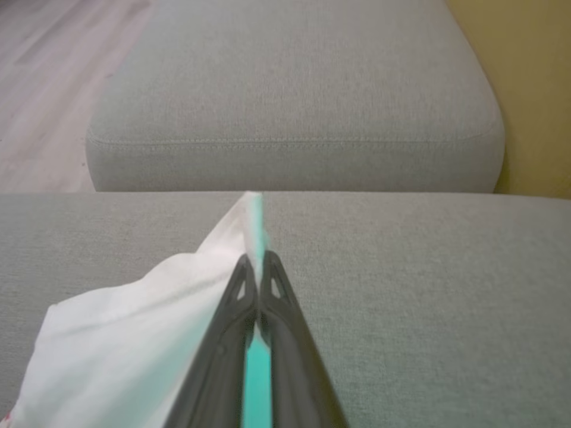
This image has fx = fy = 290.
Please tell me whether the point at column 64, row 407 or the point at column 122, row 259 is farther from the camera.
point at column 122, row 259
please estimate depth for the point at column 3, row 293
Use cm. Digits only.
18.8
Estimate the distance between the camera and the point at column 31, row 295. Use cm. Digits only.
18.6
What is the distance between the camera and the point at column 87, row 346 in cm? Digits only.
16.3
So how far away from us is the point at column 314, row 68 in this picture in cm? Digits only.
38.1
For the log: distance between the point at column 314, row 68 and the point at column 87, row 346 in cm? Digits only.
37.5
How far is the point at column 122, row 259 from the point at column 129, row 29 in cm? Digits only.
155.9
